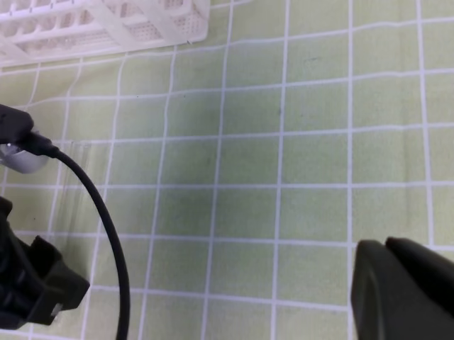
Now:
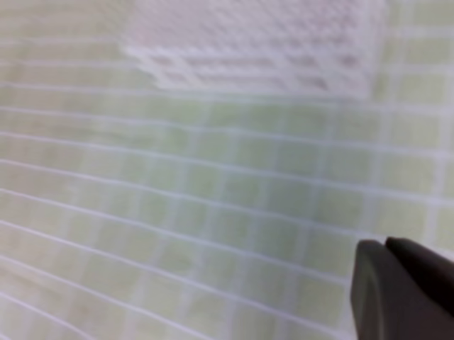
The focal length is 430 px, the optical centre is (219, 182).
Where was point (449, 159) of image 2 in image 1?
[294, 87]
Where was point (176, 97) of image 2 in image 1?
out of view
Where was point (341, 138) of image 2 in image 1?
[186, 87]
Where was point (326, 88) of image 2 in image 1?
[159, 35]
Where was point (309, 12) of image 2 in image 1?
out of view
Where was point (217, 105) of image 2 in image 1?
[49, 76]
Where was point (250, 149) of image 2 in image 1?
[93, 119]
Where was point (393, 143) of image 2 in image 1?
[238, 82]
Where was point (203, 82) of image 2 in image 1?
[27, 52]
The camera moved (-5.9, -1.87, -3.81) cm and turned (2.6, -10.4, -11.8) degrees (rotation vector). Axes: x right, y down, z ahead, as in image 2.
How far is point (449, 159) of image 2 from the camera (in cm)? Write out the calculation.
Match in image 1: (294, 87)
Lens distortion: small
Corrected for the turn = (294, 87) rotated by (-2.6, 10.4, 11.8) degrees = (394, 129)
Disparity in x = 394 - 449 = -55 px
Pixels from centre = 394 - 219 = 175 px
Depth = (focal length * move right - pixels from centre * move ahead) / disparity = (430 * (-5.9) - 175 * (-3.81)) / (-55) = (-2537 - (-666.75)) / (-55) = -1870.25 / (-55) = 34.0 cm
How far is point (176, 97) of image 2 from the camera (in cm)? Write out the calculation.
Match in image 1: out of view, so can't triangulate
Estimated depth: about 49.9 cm
